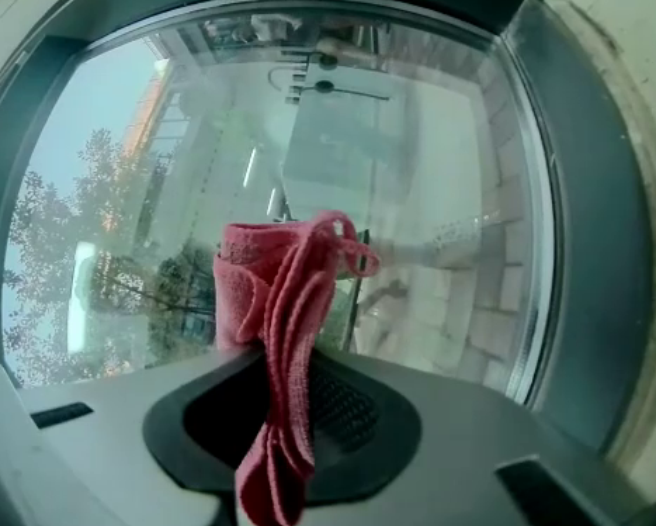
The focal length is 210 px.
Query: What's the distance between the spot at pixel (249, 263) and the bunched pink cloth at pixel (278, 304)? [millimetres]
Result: The distance separating the spot at pixel (249, 263) and the bunched pink cloth at pixel (278, 304) is roughly 26 mm.
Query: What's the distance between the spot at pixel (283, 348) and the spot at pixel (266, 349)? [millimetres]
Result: The distance separating the spot at pixel (283, 348) and the spot at pixel (266, 349) is roughly 8 mm.
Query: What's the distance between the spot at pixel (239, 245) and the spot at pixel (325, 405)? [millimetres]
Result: The distance separating the spot at pixel (239, 245) and the spot at pixel (325, 405) is roughly 86 mm.
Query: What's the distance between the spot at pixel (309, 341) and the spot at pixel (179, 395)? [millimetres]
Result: The distance separating the spot at pixel (309, 341) and the spot at pixel (179, 395) is roughly 59 mm.
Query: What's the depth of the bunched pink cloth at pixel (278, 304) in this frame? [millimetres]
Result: Measured from the camera, the bunched pink cloth at pixel (278, 304) is 95 mm away.
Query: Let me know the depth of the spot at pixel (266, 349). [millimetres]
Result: The camera is separated from the spot at pixel (266, 349) by 94 mm.
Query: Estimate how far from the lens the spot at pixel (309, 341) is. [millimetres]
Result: The picture puts the spot at pixel (309, 341) at a depth of 96 mm.
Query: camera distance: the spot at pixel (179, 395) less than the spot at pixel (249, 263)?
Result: Yes
